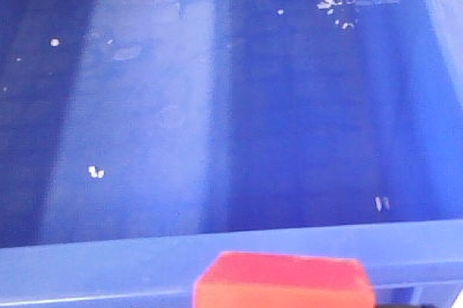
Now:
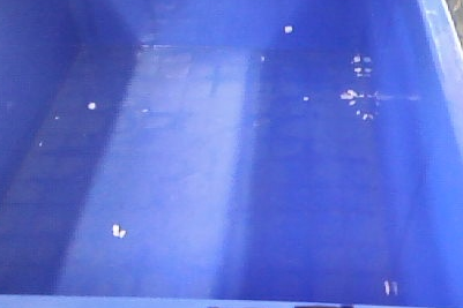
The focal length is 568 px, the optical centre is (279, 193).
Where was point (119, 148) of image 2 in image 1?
[88, 85]
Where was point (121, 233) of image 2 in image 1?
[100, 174]
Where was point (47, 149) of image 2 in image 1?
[13, 93]
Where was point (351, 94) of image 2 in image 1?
[329, 2]
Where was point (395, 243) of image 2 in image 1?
[384, 157]
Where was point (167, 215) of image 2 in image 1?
[146, 151]
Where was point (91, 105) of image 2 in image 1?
[54, 42]
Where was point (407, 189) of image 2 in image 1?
[391, 99]
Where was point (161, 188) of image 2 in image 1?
[136, 124]
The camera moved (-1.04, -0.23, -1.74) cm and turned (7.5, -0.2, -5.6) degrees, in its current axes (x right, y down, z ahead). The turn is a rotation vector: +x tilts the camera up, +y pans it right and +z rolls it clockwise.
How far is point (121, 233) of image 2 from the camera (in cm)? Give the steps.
In image 1: (100, 174)
Lens distortion: small
Corrected for the turn = (100, 174) rotated by (-7.5, 0.2, 5.6) degrees = (101, 231)
Shift in x = 101 - 121 = -20 px
Pixels from centre = 101 - 279 = -178 px
Depth = (focal length × move right - pixels from centre × move ahead) / shift = (568 × (-1.04) - (-178) × (-1.74)) / (-20) = (-590.72 - 309.72) / (-20) = -900.44 / (-20) = 45.0 cm
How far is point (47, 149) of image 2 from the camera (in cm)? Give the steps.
In image 1: (13, 93)
Lens distortion: small
Corrected for the turn = (13, 93) rotated by (-7.5, 0.2, 5.6) degrees = (27, 144)
Shift in x = 27 - 47 = -20 px
Pixels from centre = 27 - 279 = -252 px
Depth = (focal length × move right - pixels from centre × move ahead) / shift = (568 × (-1.04) - (-252) × (-1.74)) / (-20) = (-590.72 - 438.48) / (-20) = -1029.2 / (-20) = 51.5 cm
